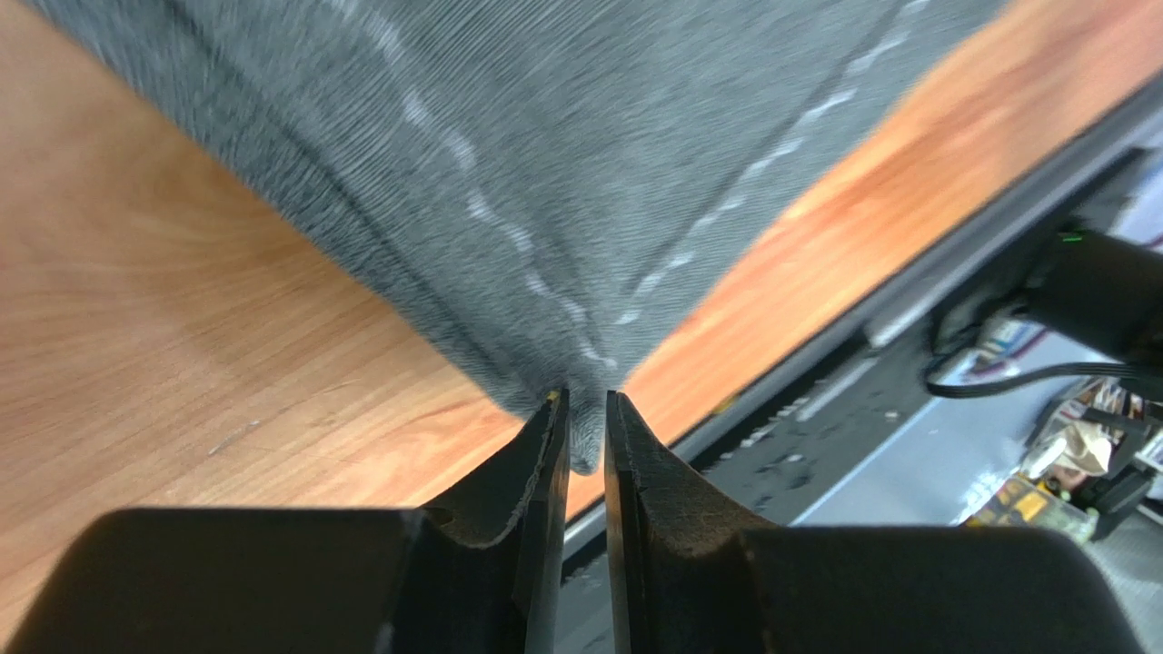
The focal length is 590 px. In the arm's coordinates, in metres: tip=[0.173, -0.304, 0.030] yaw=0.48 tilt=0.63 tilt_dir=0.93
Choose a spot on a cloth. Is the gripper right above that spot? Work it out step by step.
Cloth: at (534, 155)
Going straight down, the gripper lands at: (539, 358)
Offset right in the image ≈ 0.002 m
Offset up in the image ≈ 0.056 m
Image right, in the arm's axes = (cos(yaw), sin(yaw)) = (cos(0.48), sin(0.48)) = (0.887, 0.462)
Image up, in the arm's axes = (-sin(yaw), cos(yaw)) = (-0.462, 0.887)
Move = offset right * image right + offset up * image up = 0.002 * (0.887, 0.462) + 0.056 * (-0.462, 0.887) = (-0.024, 0.051) m
New position = tip + move = (0.173, -0.304) + (-0.024, 0.051) = (0.149, -0.253) m
Distance to move = sqrt((-0.024)^2 + 0.051^2) = 0.056 m
Lined up (within 0.02 m)? 0.056 >= 0.02, so no
